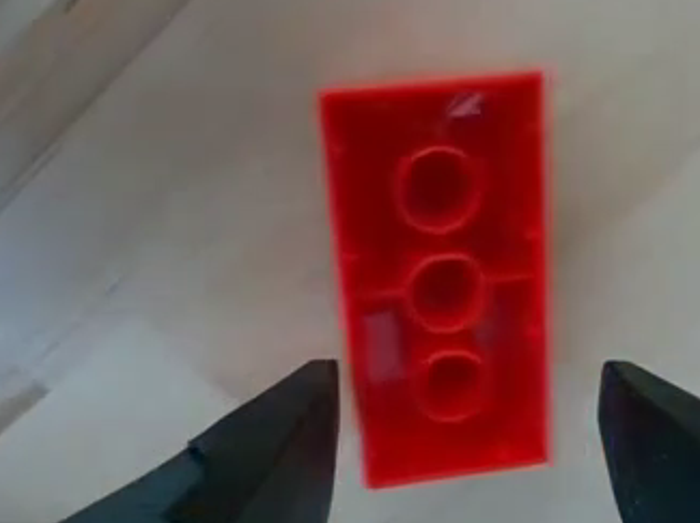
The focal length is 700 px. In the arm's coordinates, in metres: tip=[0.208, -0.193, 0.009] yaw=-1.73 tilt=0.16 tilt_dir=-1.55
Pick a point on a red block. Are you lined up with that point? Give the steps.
Red block: pixel (434, 143)
Where the gripper would land: (465, 366)
Offset right in the image ≈ -0.005 m
Offset up in the image ≈ 0.038 m
Image right, in the arm's axes = (cos(yaw), sin(yaw)) = (cos(-1.73), sin(-1.73)) = (-0.159, -0.987)
Image up, in the arm's axes = (-sin(yaw), cos(yaw)) = (0.987, -0.159)
Move = offset right * image right + offset up * image up = -0.005 * (-0.159, -0.987) + 0.038 * (0.987, -0.159) = (0.038, -0.001) m
Goal = tip + move = (0.208, -0.193) + (0.038, -0.001) = (0.246, -0.194) m
Length of the move = sqrt(0.038^2 + (-0.001)^2) = 0.038 m
Lined up (within 0.02 m)? 0.038 >= 0.02, so no
